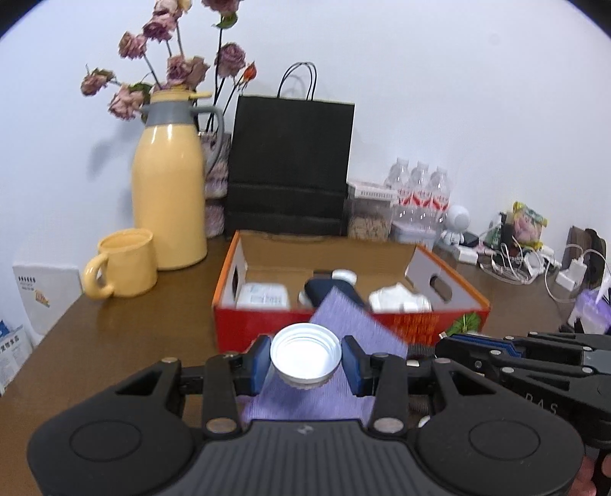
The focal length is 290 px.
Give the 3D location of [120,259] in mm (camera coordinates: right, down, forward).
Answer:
(-264, -23, 343)

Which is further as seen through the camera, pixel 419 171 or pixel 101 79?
pixel 419 171

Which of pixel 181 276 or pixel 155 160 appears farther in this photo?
pixel 181 276

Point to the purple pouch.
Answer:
(354, 332)

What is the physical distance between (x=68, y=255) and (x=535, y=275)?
57.22 inches

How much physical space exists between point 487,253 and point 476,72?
567 millimetres

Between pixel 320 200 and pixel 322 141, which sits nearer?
pixel 322 141

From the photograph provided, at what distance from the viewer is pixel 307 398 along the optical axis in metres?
0.225

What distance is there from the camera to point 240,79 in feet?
1.280

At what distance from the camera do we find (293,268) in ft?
1.616

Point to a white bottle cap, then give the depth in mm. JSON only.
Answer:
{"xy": [305, 356], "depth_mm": 144}

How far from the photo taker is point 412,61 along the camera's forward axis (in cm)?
55.6

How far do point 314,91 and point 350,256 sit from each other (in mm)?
383

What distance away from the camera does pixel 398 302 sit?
1.238 feet

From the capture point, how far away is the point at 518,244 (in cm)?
74.1

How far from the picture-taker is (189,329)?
327 mm

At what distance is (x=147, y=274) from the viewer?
0.386m

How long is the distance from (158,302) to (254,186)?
330mm

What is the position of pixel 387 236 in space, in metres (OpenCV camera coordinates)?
(0.193, -0.091, 0.649)
